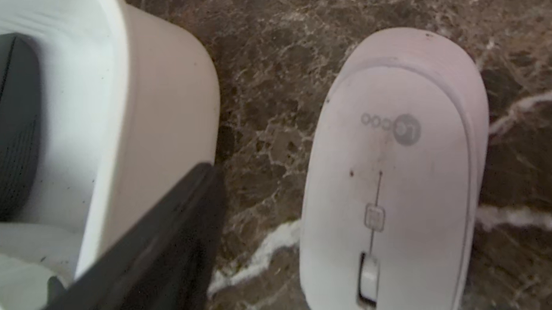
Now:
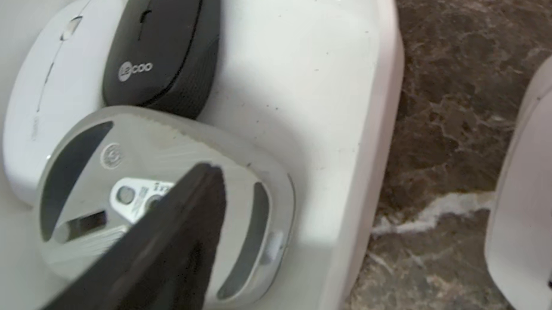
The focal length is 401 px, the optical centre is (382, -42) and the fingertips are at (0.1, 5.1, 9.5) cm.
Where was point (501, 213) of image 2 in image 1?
[306, 238]
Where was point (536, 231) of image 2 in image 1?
[338, 248]
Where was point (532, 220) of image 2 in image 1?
[334, 236]
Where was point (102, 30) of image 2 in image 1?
out of view
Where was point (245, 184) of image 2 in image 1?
[35, 284]
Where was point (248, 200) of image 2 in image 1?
[41, 300]
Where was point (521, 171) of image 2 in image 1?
[317, 185]
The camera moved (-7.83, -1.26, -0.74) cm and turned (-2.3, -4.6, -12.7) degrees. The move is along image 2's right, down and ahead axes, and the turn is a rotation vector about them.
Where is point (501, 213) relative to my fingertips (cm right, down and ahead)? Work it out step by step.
Match in image 1: (306, 238)
Lens distortion: small
With the camera's turn undone = (306, 238) rotated by (2.3, 4.6, 12.7) degrees = (285, 191)
Parallax in x = 285 − 501 = -216 px
Pixels from centre = 285 − 382 = -97 px
Depth = (focal length × move right − pixels from centre × move ahead) / parallax = (401 × (-7.83) − (-97) × (-0.74)) / (-216) = (-3139.83 − 71.78) / (-216) = -3211.61 / (-216) = 14.9 cm
Right of the camera ≈ 4.4 cm
Down from the camera ≈ 8.9 cm
From the fingertips = (right, down, depth) − fingertips = (4.4, 8.9, 14.9) − (0.1, 5.1, 9.5) = (4.3, 3.8, 5.4) cm
Between the fingers? no
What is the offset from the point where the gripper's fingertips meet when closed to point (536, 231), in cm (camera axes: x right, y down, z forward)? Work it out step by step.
Match in image 1: (338, 248)
Lens distortion: small
With the camera's turn undone = (338, 248) rotated by (2.3, 4.6, 12.7) degrees = (312, 209)
Parallax in x = 312 − 536 = -224 px
Pixels from centre = 312 − 382 = -70 px
Depth = (focal length × move right − pixels from centre × move ahead) / parallax = (401 × (-7.83) − (-70) × (-0.74)) / (-224) = (-3139.83 − 51.8) / (-224) = -3191.63 / (-224) = 14.2 cm
Right of the camera ≈ 5.4 cm
Down from the camera ≈ 9.0 cm
From the fingertips = (right, down, depth) − fingertips = (5.4, 9.0, 14.2) − (0.1, 5.1, 9.5) = (5.3, 3.9, 4.7) cm
Between the fingers? no
